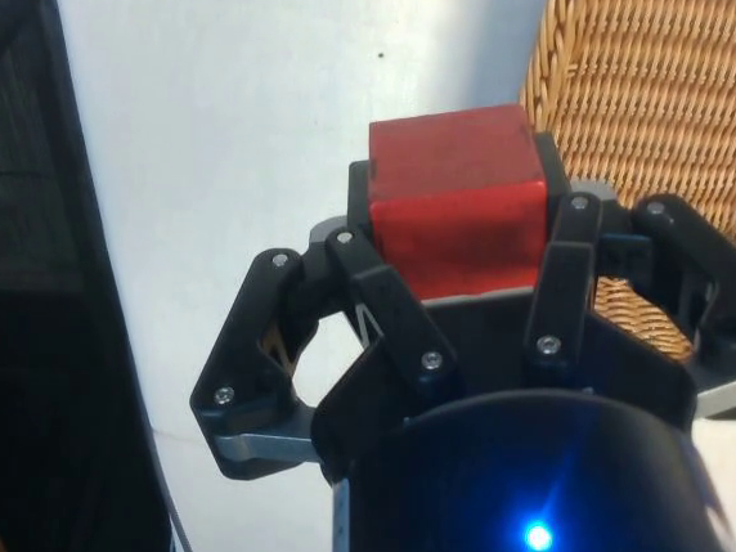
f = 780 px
For this image, is the camera closer to the block at (458, 200) or not, when compared with the spot at pixel (551, 82)?

yep

For this image, is the camera closer to the spot at pixel (380, 227) or not, when compared with the spot at pixel (436, 19)?

yep

For this image, is the camera closer to the spot at pixel (9, 496) or not, when compared with the spot at pixel (224, 187)?

nope

For this image, is the camera closer to the spot at pixel (713, 121) or not, when compared with the spot at pixel (294, 528)?

yep

Estimate how far the block at (458, 200) lies from the spot at pixel (294, 528) in the physical scene.

0.65 meters

In the actual world, the spot at pixel (713, 121) is how far from the spot at pixel (9, 496)?

1.31 meters

